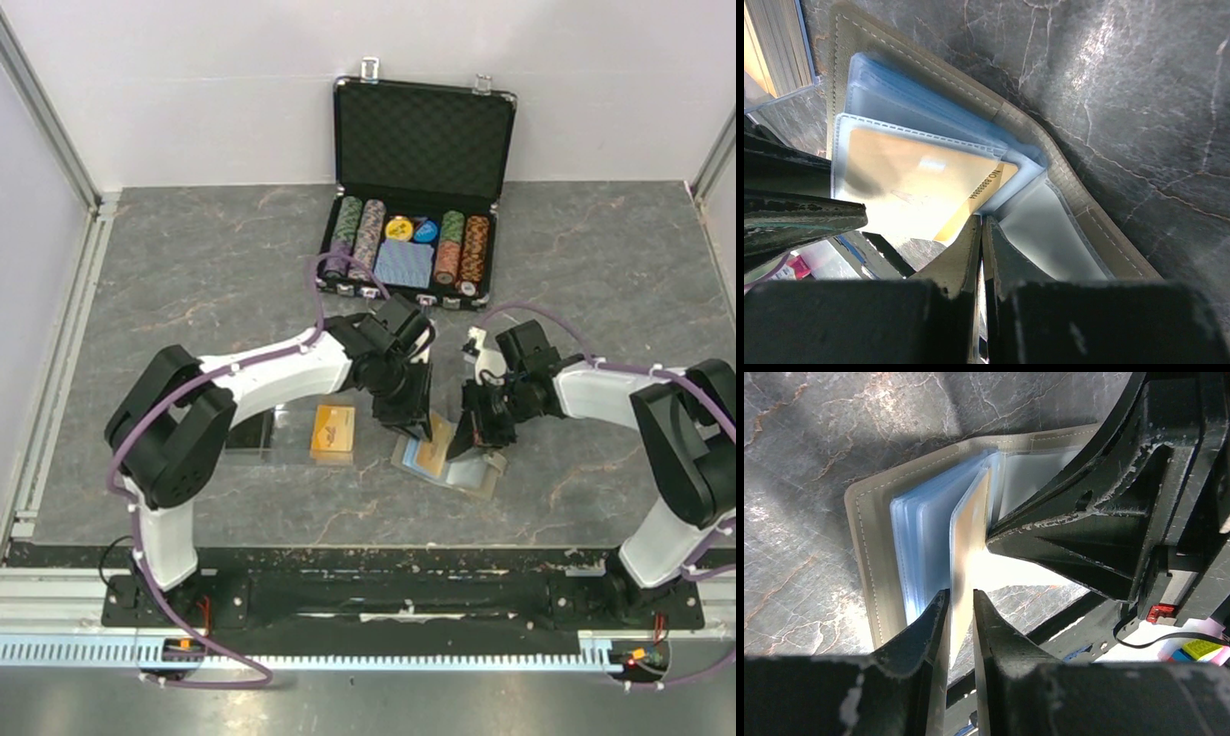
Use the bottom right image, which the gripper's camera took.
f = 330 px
Q1. Is the flat khaki-grey stitched card holder @ x=863, y=539 leftward or rightward of the gripper?
A1. left

Q2. How much further along its pointing direction must the tool tip go to reach the level of the flat khaki-grey stitched card holder @ x=863, y=539? (Unit: m)
A2. 0.026

